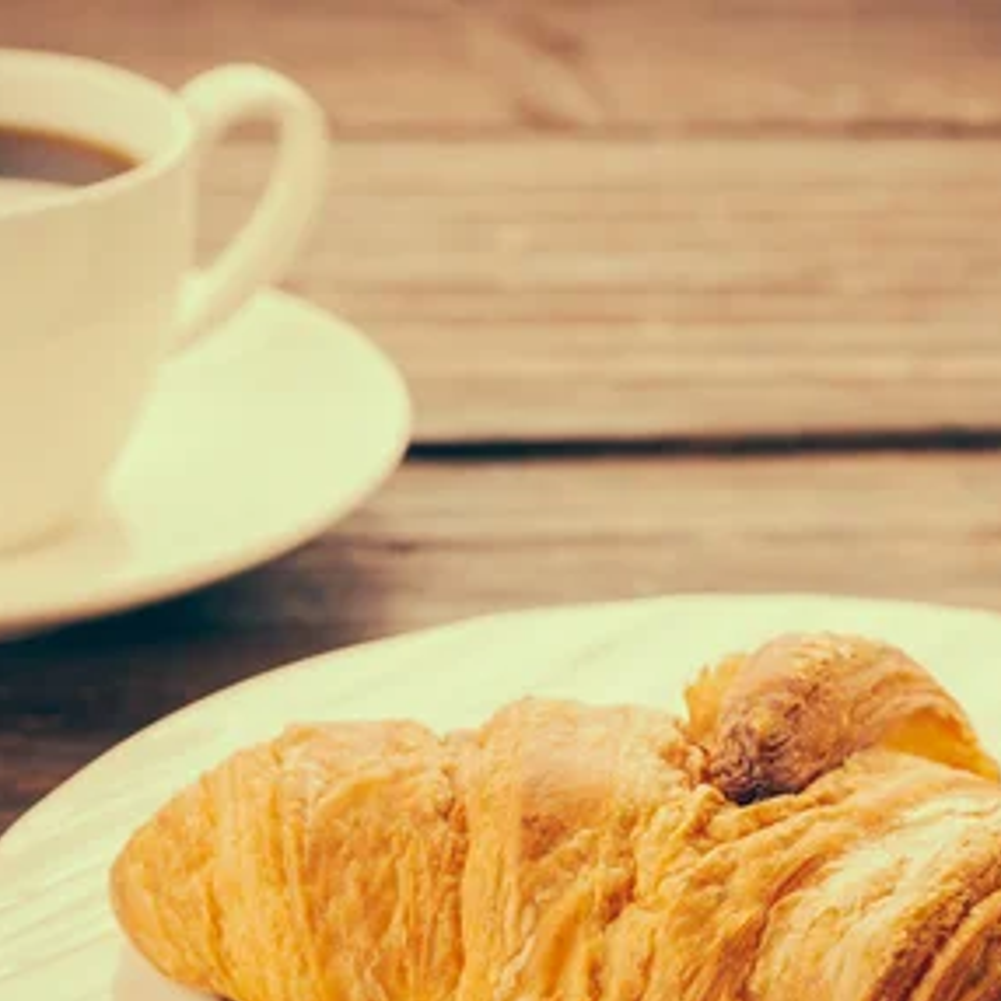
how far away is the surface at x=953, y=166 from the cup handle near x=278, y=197 That's roughly 182 mm.
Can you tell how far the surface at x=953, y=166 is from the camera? Somewhere near 735 mm.
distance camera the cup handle It's 606 mm away.
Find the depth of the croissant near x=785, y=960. Roughly 437 mm.
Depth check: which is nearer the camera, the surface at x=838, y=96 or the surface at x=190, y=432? The surface at x=190, y=432, it seems.
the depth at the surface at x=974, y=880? I'd say 432 mm.
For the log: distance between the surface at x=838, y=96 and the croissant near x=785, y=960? Roughly 371 mm in a straight line.
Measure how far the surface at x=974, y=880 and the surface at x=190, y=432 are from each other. They're about 211 mm apart.
